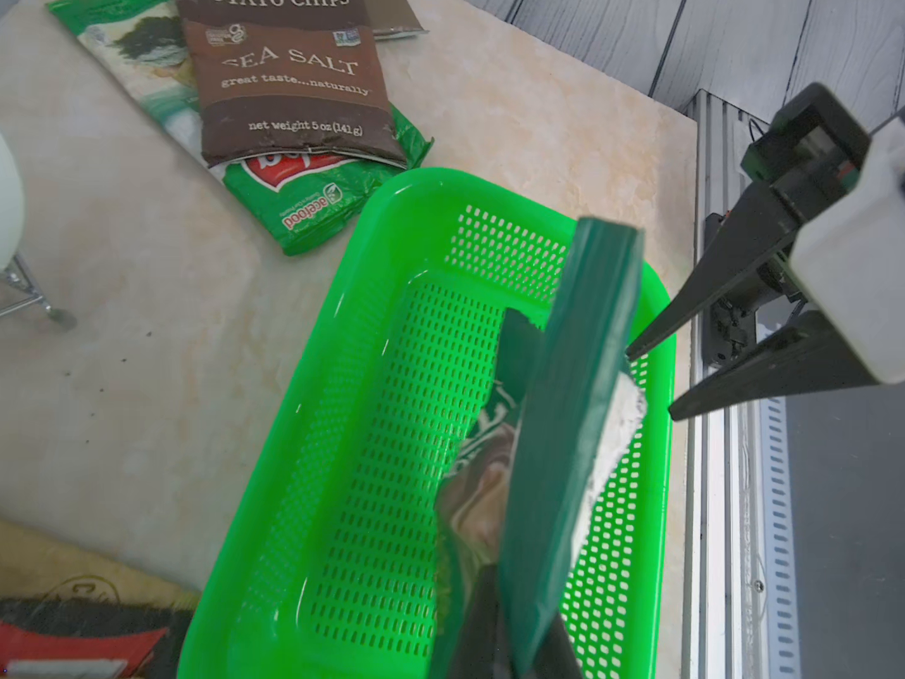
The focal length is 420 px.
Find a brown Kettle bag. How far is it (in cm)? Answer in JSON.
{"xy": [285, 52], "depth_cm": 38.1}
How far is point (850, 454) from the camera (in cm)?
50.7
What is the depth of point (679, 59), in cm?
59.8
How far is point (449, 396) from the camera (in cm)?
37.1
